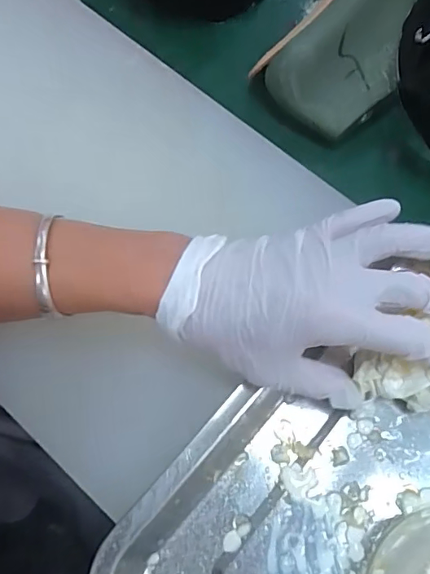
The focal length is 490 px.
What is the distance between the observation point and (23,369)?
1.028 ft

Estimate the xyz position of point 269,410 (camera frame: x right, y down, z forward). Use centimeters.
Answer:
(3.4, 7.2, 28.6)

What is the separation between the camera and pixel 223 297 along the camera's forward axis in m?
0.245

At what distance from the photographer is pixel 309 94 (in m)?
0.389

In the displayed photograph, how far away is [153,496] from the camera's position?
0.260 meters

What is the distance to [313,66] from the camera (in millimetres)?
384

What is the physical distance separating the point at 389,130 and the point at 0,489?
40.5 cm

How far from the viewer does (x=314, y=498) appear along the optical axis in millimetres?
267

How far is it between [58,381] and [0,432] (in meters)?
0.143

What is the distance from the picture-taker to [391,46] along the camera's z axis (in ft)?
1.272

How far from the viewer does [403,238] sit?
257mm

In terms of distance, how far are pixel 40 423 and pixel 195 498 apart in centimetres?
10.4

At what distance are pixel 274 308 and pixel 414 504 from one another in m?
0.138

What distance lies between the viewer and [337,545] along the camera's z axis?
25.7 cm

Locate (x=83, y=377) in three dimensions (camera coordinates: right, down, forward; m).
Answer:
(-0.075, 0.055, 0.309)

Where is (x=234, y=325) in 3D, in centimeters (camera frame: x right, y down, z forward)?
(1.2, 1.9, 24.3)

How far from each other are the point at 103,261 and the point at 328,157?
231 mm

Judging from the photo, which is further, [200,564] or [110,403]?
[110,403]

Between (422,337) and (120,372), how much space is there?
0.175 m
